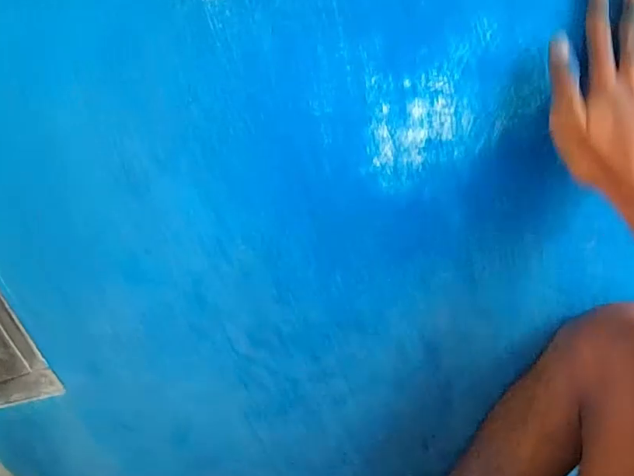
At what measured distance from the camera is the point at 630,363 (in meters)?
0.297

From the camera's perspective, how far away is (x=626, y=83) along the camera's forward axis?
0.927ft

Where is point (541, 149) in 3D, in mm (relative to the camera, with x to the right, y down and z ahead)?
(172, -76, 343)

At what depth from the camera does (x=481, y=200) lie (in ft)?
1.222

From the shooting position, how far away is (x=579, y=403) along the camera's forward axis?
1.143 feet

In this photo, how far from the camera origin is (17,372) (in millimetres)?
541

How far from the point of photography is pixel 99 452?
1.944ft

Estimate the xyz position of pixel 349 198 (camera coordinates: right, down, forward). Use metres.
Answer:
(0.026, -0.032, 0.388)

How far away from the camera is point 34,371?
534 millimetres

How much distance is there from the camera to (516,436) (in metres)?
0.408

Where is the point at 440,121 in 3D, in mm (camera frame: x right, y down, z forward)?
(91, -91, 349)

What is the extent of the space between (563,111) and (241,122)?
0.777ft

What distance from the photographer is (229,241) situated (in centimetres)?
41.8

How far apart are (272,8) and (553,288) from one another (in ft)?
1.105
